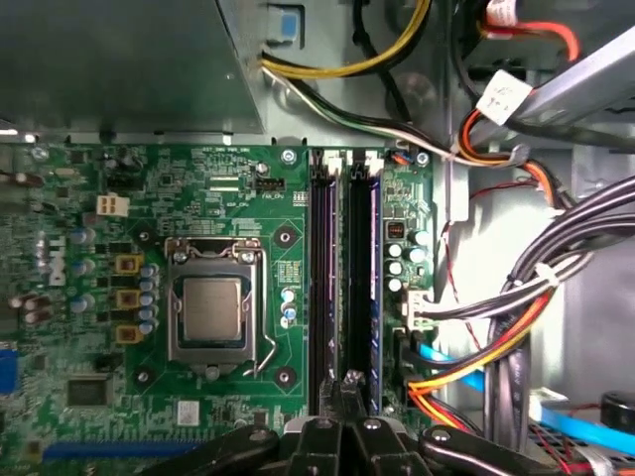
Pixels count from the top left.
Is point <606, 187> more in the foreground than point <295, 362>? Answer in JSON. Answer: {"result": true}
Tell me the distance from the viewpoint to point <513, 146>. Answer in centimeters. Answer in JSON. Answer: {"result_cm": 20.1}
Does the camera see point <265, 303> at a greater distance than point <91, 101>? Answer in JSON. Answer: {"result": true}
